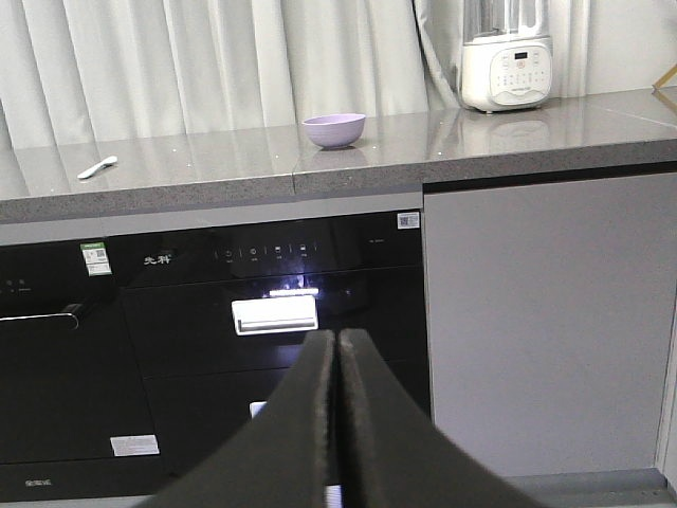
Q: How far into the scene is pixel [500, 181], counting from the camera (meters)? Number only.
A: 0.917
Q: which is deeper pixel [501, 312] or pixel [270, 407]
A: pixel [501, 312]
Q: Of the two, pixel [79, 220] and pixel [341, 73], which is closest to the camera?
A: pixel [79, 220]
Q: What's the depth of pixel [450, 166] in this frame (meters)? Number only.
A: 0.899
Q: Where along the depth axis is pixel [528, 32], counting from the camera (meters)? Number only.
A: 1.259
